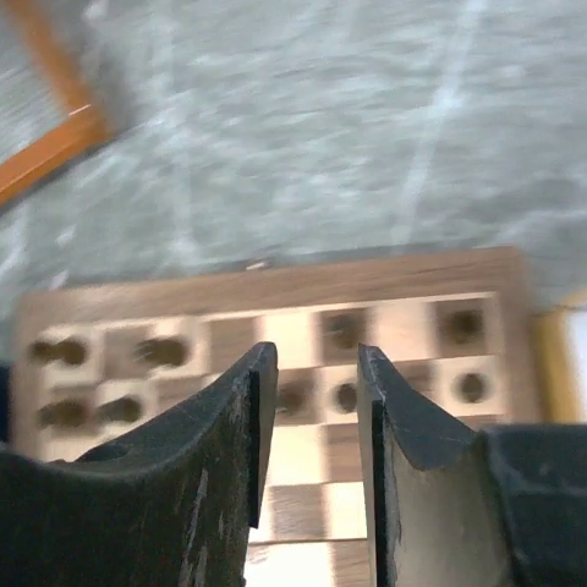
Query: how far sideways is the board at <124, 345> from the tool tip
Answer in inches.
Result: 4.5 in to the left
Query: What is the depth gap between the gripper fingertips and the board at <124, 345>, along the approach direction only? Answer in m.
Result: 0.086 m
